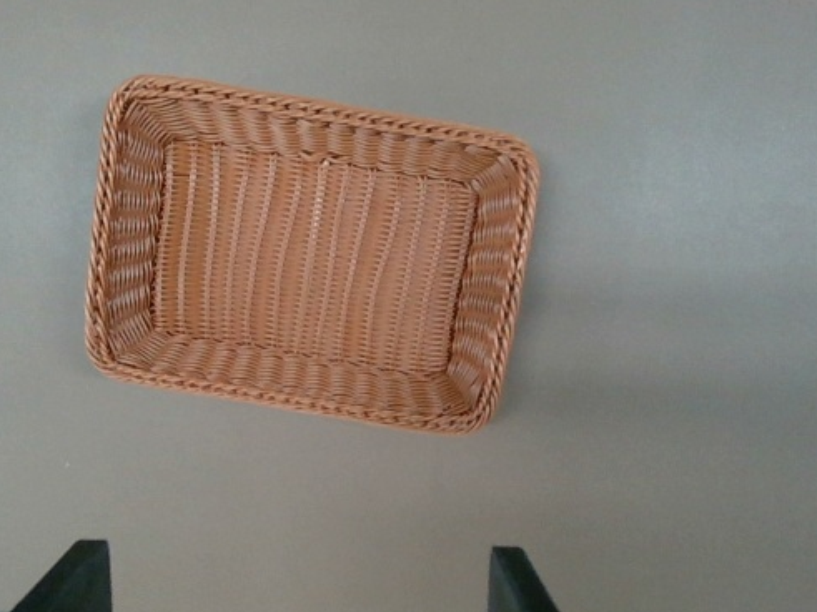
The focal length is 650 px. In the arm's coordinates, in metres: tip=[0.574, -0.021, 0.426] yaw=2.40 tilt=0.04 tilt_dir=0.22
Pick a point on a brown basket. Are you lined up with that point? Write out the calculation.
Brown basket: at (300, 255)
Spot straight below the gripper: (340, 350)
Gap right in the picture ~ -0.034 m
Gap up in the picture ~ 0.087 m
Picture right, in the arm's axes = (cos(yaw), sin(yaw)) = (cos(2.40), sin(2.40)) = (-0.737, 0.675)
Picture up, in the arm's axes = (-sin(yaw), cos(yaw)) = (-0.675, -0.737)
Move = gap right * picture right + gap up * picture up = -0.034 * (-0.737, 0.675) + 0.087 * (-0.675, -0.737) = (-0.034, -0.087) m
New position = tip + move = (0.574, -0.021) + (-0.034, -0.087) = (0.540, -0.108) m
Length of the move = sqrt((-0.034)**2 + (-0.087)**2) = 0.093 m
Lined up (within 0.02 m)? 0.093 >= 0.02, so no
